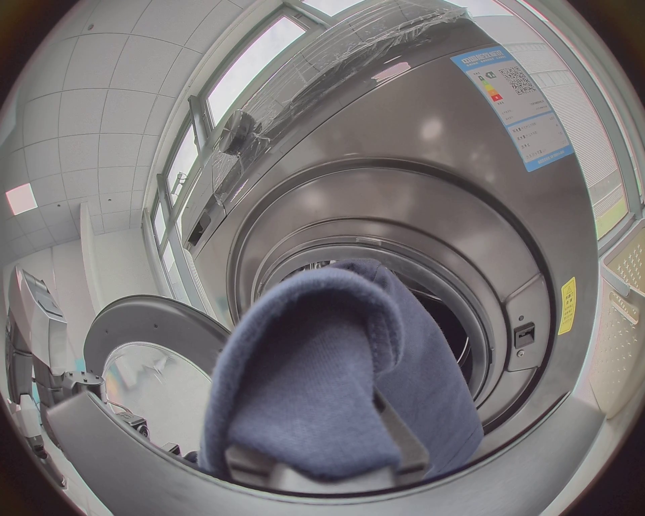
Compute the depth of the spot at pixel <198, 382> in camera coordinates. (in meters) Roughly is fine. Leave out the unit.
0.22

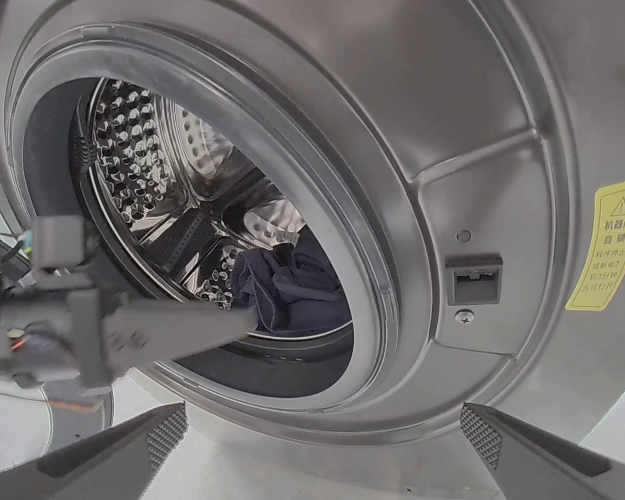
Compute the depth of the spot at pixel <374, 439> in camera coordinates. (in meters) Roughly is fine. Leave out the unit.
0.24

